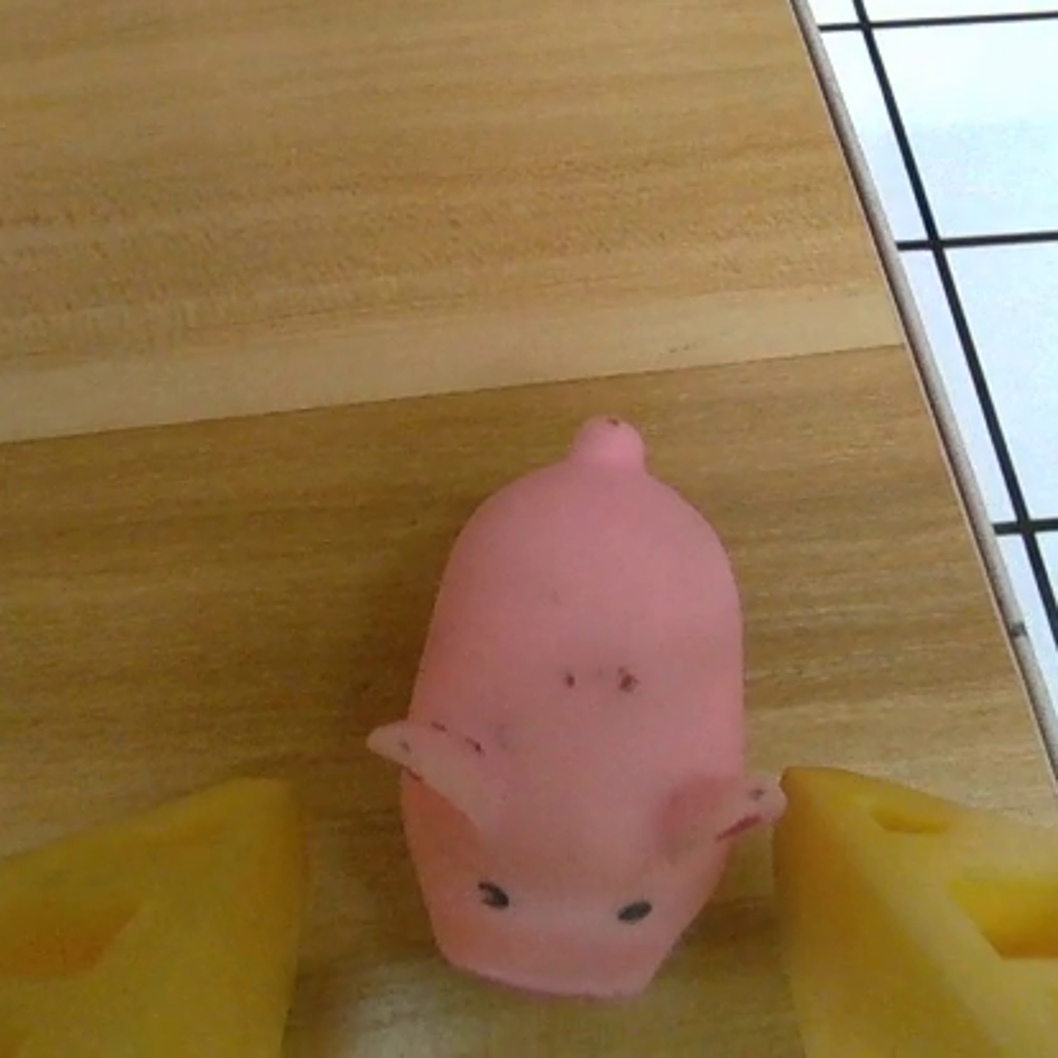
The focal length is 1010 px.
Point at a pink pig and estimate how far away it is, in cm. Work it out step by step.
Position in the image: (581, 704)
Opposite edges: (495, 493), (657, 972)
Size in pixels = √((657 − 495)² + (972 − 493)²) = 506 px
True size ≈ 4.2 cm
Depth = focal length × true size ÷ size in pixels = 1010 × 4.2 ÷ 506 = 8.4 cm
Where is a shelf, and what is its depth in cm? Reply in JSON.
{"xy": [85, 215], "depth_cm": 13.5}
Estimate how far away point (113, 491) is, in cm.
11.7
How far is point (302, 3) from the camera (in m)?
0.15
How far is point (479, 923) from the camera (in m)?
0.08
